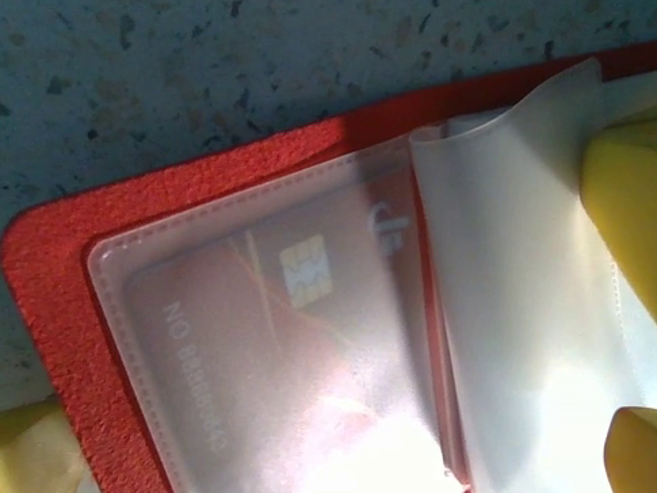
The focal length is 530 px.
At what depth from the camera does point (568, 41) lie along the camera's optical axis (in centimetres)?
10.2

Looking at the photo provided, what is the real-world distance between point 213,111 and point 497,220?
5.2 cm

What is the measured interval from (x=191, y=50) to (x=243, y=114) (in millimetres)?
13

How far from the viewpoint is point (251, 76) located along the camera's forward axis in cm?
8.8

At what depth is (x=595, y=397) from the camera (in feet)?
0.379

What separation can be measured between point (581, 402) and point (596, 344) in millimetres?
13

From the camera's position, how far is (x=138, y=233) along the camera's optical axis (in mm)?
74

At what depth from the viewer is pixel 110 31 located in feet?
0.264

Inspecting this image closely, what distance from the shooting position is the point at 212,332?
81 millimetres

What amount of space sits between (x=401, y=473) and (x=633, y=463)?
0.046 meters

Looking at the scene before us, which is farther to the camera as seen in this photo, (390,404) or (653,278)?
(390,404)

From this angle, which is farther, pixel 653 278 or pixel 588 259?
pixel 588 259

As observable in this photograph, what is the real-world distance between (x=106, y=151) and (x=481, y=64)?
6.9 centimetres

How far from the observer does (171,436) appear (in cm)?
8.0

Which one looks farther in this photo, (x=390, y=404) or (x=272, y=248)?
(x=390, y=404)

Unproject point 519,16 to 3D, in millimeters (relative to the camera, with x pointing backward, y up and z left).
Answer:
(-98, 43, -36)

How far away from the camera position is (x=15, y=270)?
0.068 metres

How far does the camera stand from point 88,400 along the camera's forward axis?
0.074 metres

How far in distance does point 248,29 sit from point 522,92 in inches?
2.06

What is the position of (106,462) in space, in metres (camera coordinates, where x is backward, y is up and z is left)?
(-0.077, -0.031, 0.032)

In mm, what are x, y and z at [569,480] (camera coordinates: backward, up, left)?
(-118, -53, -55)
